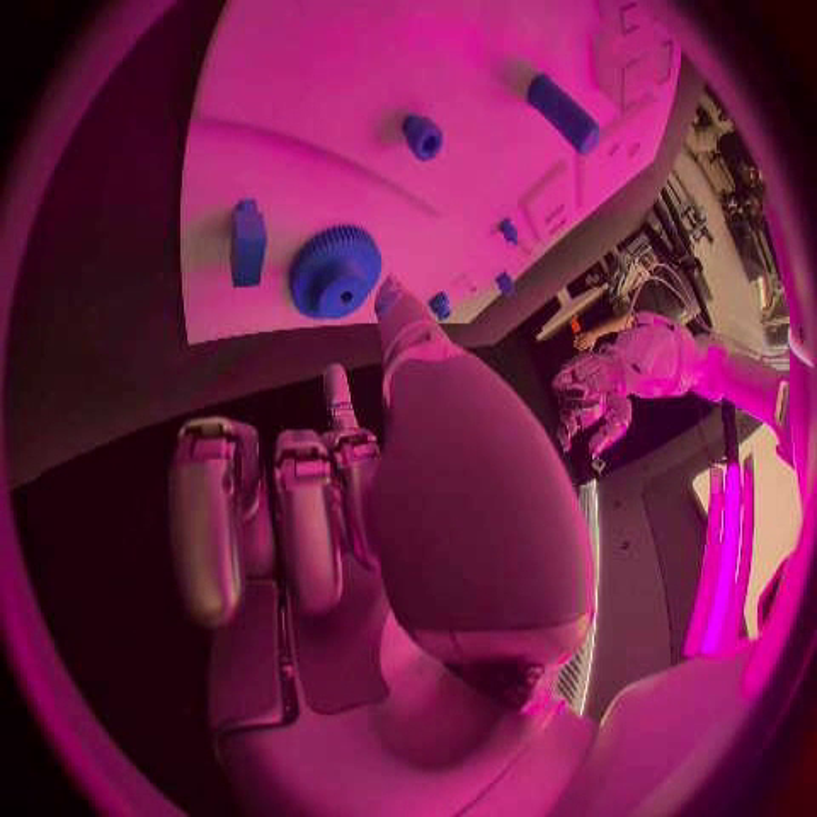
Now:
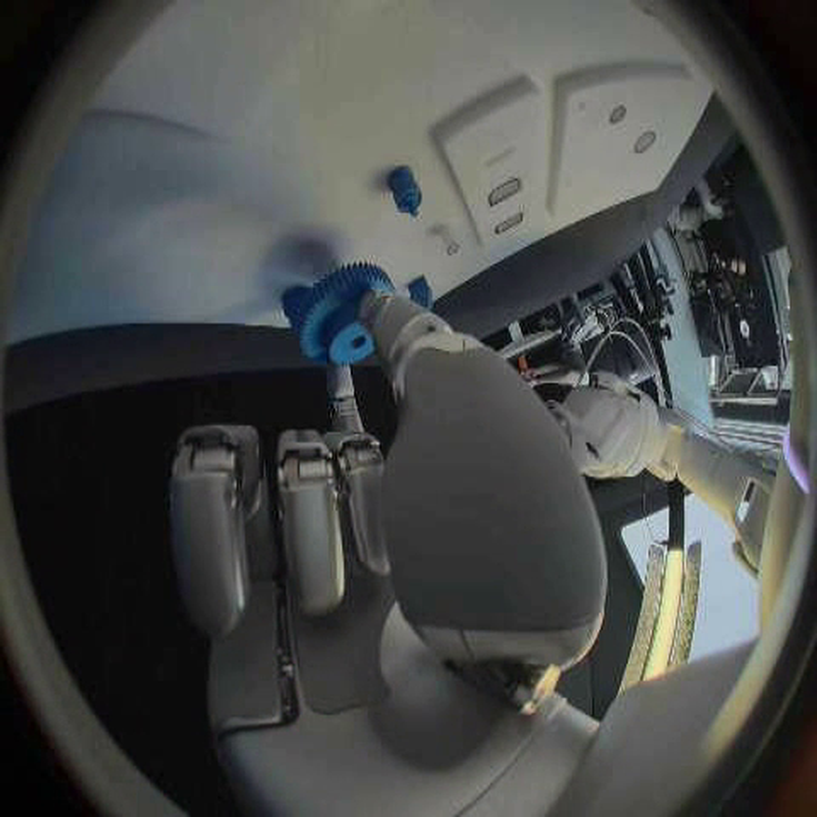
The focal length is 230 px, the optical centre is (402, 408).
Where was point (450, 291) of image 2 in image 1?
[519, 277]
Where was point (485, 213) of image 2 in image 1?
[544, 227]
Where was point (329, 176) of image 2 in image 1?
[474, 230]
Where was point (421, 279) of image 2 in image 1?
[504, 274]
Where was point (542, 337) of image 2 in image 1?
[590, 296]
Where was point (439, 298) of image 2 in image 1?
[512, 284]
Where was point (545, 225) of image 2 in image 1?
[579, 218]
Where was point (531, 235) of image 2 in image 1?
[570, 226]
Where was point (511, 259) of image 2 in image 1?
[558, 244]
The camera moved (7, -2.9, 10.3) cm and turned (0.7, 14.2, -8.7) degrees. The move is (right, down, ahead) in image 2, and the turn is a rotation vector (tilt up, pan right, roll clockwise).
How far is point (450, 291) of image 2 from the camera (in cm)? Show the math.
In image 1: (519, 277)
Lens distortion: too large to triangulate
Depth by eye ≈ 25.6 cm
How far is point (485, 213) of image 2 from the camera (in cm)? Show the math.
In image 1: (544, 227)
Lens distortion: too large to triangulate
Depth by eye ≈ 13.0 cm
